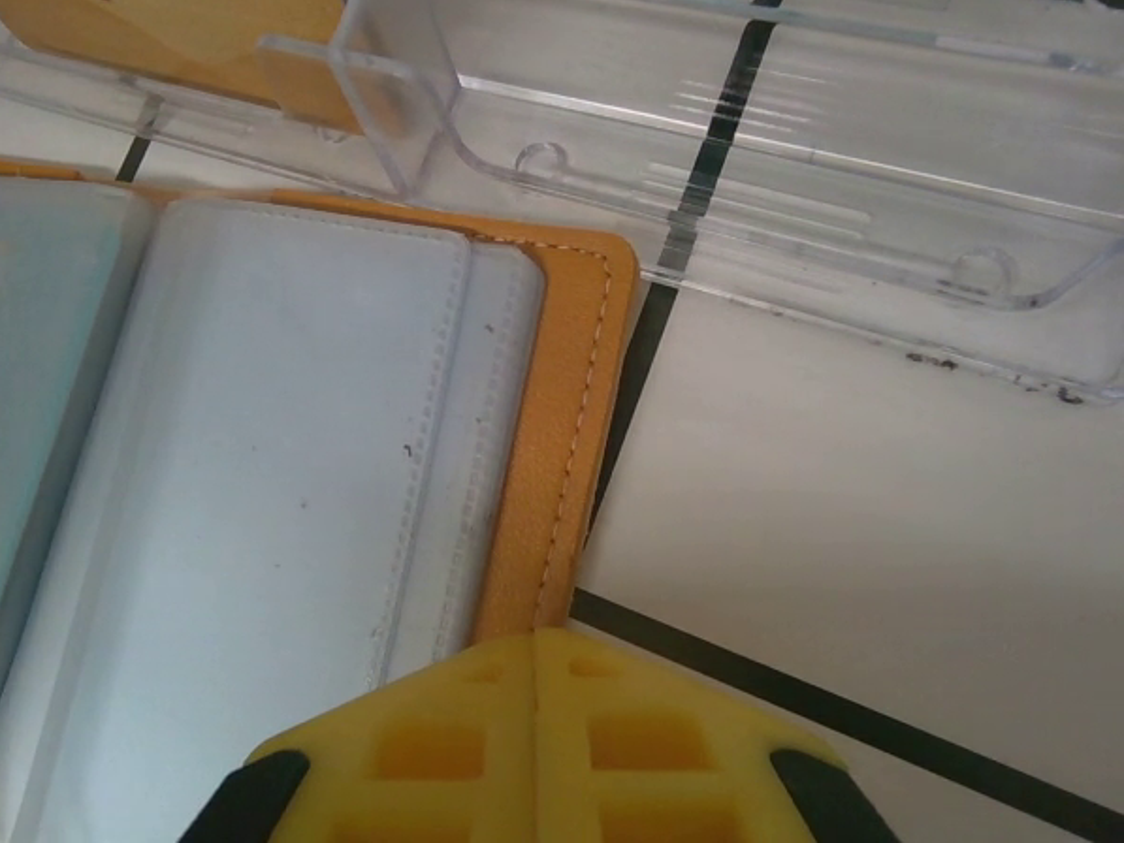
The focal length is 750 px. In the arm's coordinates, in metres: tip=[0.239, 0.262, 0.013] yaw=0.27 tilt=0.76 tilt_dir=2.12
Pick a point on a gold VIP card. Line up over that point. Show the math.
Gold VIP card: pixel (172, 10)
Where the gripper would land: (546, 670)
Error right in the picture ≈ -0.050 m
Error up in the picture ≈ 0.095 m
Picture right, in the arm's axes = (cos(yaw), sin(yaw)) = (cos(0.27), sin(0.27)) = (0.964, 0.267)
Picture up, in the arm's axes = (-sin(yaw), cos(yaw)) = (-0.267, 0.964)
Move = error right × picture right + error up × picture up = -0.050 × (0.964, 0.267) + 0.095 × (-0.267, 0.964) = (-0.074, 0.078) m
Target = tip + move = (0.239, 0.262) + (-0.074, 0.078) = (0.165, 0.340) m
Length of the move = √((-0.074)² + 0.078²) = 0.108 m
Already lined up (within 0.02 m)? 0.108 ≥ 0.02, so no
